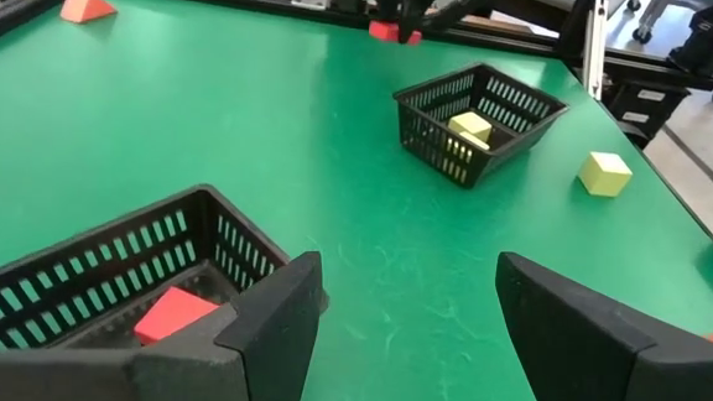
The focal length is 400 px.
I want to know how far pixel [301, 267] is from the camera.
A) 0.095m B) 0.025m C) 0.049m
A
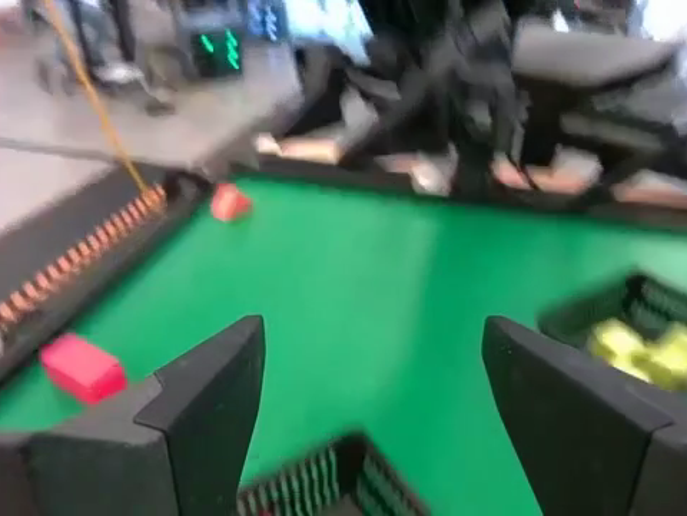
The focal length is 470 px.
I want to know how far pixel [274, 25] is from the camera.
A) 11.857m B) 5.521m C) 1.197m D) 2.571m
B
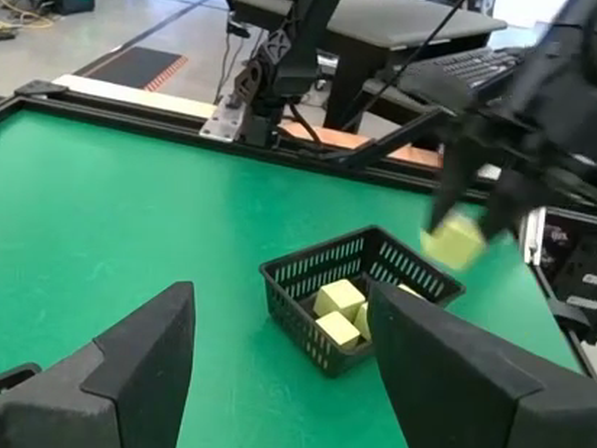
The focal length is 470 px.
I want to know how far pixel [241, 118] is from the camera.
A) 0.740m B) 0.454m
A
